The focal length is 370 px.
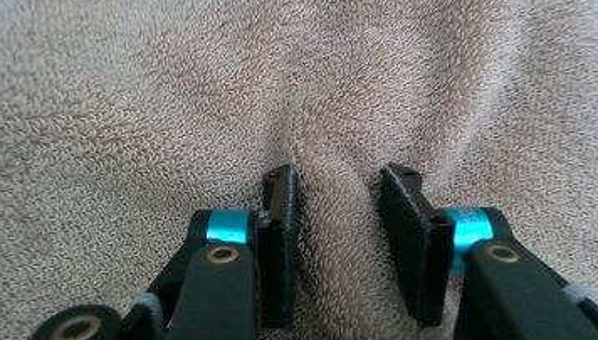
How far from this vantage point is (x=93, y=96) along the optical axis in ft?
0.41

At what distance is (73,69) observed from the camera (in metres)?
0.13

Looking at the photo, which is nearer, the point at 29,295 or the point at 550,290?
the point at 550,290

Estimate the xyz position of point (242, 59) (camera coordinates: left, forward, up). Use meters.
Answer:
(0.021, 0.141, 0.042)

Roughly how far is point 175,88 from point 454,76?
10.6 centimetres

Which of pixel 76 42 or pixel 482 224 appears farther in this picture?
pixel 76 42

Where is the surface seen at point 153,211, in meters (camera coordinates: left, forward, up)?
(0.047, 0.118, -0.013)

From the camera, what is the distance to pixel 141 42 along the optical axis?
139 mm

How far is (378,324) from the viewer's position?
8.8 cm

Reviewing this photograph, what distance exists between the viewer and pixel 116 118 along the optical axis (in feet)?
0.40

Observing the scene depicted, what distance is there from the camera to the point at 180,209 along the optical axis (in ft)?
0.39

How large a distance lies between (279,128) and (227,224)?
0.06m

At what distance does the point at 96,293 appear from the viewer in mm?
103

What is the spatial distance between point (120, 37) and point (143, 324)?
0.377ft

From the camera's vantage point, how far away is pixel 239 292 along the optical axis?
0.201 feet

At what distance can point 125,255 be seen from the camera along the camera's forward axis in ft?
0.36

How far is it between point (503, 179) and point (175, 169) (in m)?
0.12

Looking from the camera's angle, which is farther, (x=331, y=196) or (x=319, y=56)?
(x=319, y=56)

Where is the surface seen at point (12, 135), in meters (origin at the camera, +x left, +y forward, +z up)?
(0.092, 0.117, 0.011)

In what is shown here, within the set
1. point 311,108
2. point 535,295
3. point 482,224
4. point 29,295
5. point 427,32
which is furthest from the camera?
point 427,32

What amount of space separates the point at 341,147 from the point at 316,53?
0.144ft

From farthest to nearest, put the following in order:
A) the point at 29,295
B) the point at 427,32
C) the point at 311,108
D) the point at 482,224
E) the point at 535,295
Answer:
the point at 427,32 > the point at 311,108 > the point at 29,295 > the point at 482,224 > the point at 535,295

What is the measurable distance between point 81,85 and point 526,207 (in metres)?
0.16
